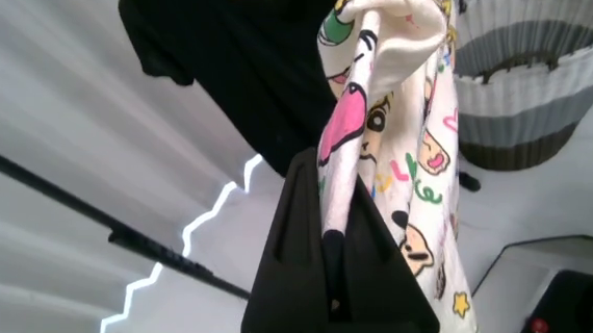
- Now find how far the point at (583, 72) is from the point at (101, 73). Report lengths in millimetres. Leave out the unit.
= 1236
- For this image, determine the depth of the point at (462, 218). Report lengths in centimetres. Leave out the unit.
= 107.1
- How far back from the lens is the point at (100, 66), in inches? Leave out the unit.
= 39.0
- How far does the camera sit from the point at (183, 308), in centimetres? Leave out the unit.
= 131.8
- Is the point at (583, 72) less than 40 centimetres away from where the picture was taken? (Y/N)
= N
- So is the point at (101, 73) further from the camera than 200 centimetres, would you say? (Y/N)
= N
